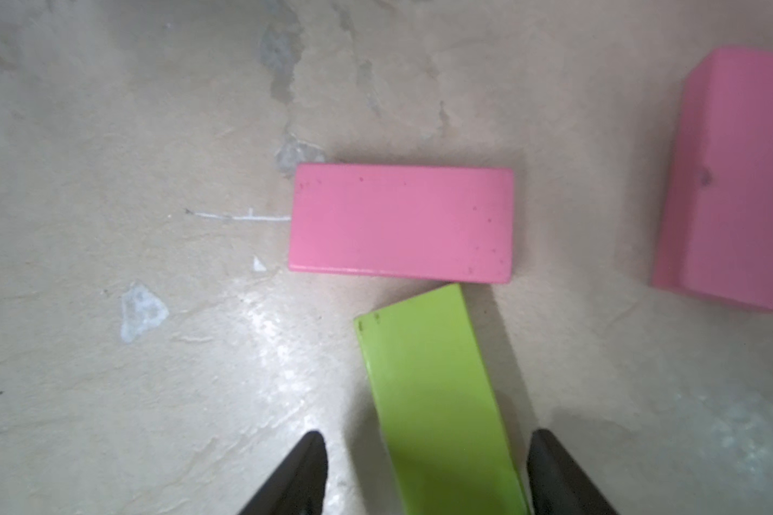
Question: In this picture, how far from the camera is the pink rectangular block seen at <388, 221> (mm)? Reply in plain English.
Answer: The distance between the lens and the pink rectangular block seen at <388, 221> is 100 mm.

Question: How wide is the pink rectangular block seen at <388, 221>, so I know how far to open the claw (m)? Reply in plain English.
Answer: The real-world width of the pink rectangular block seen at <388, 221> is close to 0.028 m.

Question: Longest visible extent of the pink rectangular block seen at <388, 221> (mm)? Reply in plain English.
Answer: At its longest, the pink rectangular block seen at <388, 221> measures roughly 60 mm.

